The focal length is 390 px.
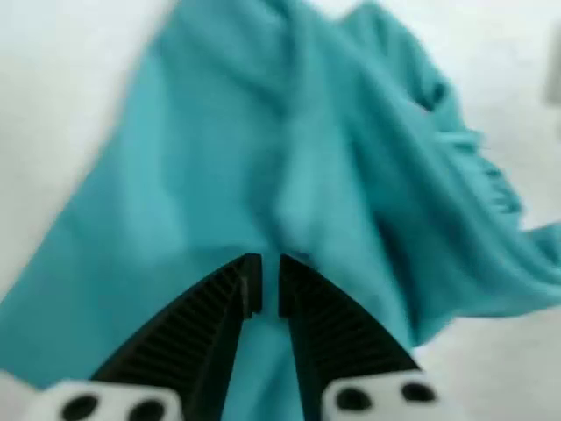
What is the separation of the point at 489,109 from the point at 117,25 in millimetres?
135

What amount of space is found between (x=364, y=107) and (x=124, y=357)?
0.098 metres

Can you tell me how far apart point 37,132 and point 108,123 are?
29 millimetres

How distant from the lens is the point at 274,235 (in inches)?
5.49

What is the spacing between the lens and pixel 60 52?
14.4 centimetres

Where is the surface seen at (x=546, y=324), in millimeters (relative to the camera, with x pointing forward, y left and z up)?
(167, -112, -49)

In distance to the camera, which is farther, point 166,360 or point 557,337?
point 557,337

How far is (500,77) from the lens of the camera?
0.139 meters

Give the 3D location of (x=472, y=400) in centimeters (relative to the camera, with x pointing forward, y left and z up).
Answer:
(18.0, -8.7, -8.7)

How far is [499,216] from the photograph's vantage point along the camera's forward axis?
13.6 centimetres

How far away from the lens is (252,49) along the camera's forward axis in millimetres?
126

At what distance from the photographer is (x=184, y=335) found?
0.094 metres

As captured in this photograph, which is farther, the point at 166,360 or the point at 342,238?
the point at 342,238

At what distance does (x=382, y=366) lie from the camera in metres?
0.084

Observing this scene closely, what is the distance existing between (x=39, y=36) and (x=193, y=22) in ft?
0.199

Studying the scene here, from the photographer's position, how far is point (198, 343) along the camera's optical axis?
0.302ft

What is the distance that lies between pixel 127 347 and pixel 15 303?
11.1cm

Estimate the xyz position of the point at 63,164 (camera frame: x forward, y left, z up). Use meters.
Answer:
(0.157, 0.086, 0.017)

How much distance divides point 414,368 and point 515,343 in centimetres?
11.6

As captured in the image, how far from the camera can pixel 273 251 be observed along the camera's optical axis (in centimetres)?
14.1
